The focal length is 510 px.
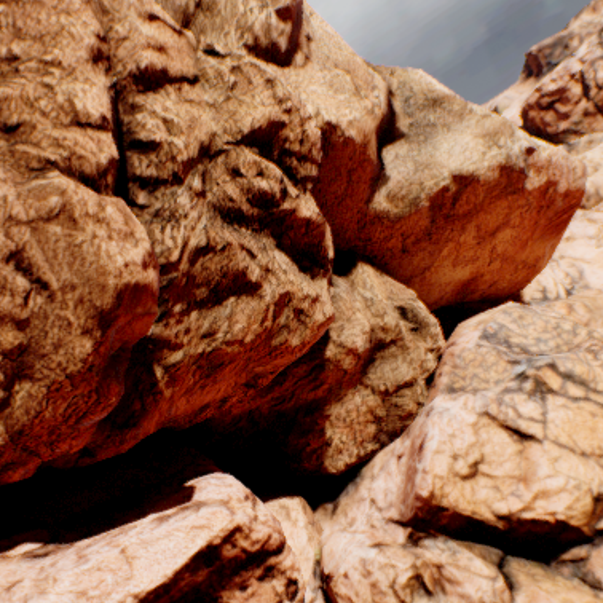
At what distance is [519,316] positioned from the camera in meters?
14.1

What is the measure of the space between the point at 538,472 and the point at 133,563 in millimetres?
8197

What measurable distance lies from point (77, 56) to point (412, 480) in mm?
10196

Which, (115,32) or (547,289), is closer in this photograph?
(115,32)

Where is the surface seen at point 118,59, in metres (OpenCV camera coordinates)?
(-3.09, -3.93, 9.06)

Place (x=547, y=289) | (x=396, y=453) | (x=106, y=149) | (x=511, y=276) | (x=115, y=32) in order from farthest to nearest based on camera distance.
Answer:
(x=547, y=289) → (x=511, y=276) → (x=396, y=453) → (x=115, y=32) → (x=106, y=149)

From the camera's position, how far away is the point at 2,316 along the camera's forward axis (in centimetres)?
708

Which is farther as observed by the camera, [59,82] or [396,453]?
[396,453]

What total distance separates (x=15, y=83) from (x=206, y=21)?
627 cm

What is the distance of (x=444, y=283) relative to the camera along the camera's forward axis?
15.9m

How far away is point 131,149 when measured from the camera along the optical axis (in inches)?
360

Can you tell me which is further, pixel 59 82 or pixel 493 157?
pixel 493 157

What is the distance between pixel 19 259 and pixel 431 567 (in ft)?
31.4

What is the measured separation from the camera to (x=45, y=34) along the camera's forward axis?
8.36m

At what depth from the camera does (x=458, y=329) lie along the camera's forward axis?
50.9ft

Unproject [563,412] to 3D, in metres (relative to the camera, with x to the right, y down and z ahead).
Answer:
(5.70, 2.50, 11.40)

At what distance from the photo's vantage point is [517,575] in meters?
10.1

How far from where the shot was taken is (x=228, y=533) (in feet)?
30.9

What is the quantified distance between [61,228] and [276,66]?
7.36 m

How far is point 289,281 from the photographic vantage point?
10.7 metres

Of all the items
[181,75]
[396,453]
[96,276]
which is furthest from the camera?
[396,453]

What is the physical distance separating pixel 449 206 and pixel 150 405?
928 cm

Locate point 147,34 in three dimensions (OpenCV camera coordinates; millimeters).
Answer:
(-2665, -4431, 9349)
